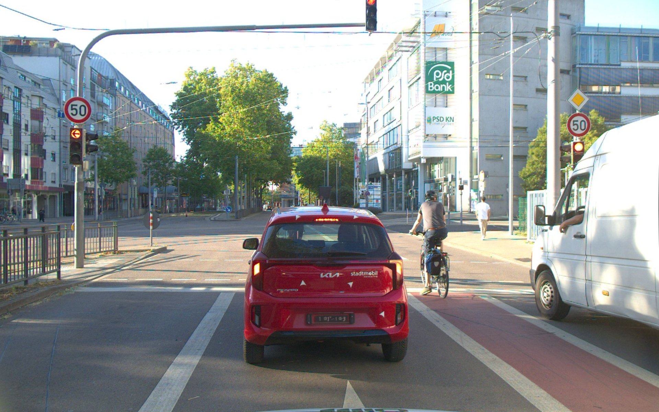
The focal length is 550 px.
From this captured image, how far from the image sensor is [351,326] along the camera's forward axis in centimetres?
505

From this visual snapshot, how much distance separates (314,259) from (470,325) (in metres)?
3.10

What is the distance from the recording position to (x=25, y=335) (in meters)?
6.43

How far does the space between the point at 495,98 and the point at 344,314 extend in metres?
61.6

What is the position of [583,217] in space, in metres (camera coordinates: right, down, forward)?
(3.19, 0.19, 7.13)

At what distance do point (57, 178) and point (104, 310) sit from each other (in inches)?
2988

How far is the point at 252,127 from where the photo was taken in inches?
2493

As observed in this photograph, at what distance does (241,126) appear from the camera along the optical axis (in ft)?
204

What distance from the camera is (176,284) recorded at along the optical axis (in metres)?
10.5

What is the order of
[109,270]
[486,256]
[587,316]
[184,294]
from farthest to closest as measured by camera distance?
[486,256] > [109,270] > [184,294] > [587,316]

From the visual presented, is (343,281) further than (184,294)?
No

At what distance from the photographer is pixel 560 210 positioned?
7783mm

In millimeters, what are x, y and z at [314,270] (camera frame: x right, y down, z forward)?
(-185, 589, 5094)

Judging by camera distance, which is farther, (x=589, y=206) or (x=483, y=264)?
(x=483, y=264)

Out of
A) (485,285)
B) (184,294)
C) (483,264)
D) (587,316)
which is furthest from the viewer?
(483,264)

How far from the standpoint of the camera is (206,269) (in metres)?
13.0

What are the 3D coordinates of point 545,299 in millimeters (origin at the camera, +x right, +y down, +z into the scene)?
(3065, 1349, 8078)

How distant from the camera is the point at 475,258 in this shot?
1673 centimetres

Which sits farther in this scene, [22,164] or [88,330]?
[22,164]

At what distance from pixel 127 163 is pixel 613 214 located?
61.9 m

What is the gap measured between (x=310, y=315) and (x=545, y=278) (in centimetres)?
443

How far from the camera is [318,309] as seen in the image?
504 centimetres

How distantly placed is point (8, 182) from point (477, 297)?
64.2 metres
